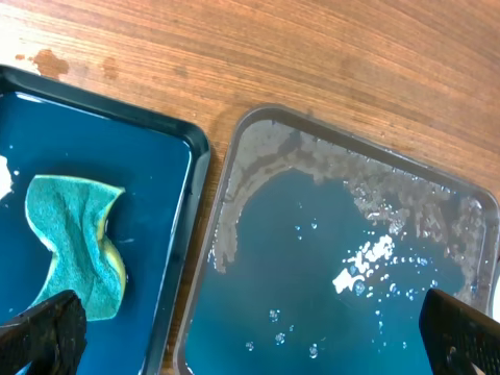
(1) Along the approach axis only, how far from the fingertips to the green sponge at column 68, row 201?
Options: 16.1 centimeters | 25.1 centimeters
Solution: 16.1 centimeters
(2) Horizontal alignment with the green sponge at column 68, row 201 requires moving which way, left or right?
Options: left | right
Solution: left
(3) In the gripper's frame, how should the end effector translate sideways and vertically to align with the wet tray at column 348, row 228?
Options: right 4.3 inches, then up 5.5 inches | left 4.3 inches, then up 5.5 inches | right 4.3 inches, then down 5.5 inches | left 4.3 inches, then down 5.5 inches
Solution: right 4.3 inches, then down 5.5 inches
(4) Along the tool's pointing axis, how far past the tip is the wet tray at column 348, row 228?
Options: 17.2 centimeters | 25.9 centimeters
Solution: 25.9 centimeters
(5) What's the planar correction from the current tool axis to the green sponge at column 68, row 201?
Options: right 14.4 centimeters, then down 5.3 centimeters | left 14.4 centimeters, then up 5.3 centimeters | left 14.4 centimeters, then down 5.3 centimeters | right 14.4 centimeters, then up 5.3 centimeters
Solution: left 14.4 centimeters, then down 5.3 centimeters
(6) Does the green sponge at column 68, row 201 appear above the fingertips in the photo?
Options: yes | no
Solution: yes
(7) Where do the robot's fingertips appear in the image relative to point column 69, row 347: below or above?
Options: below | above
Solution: above
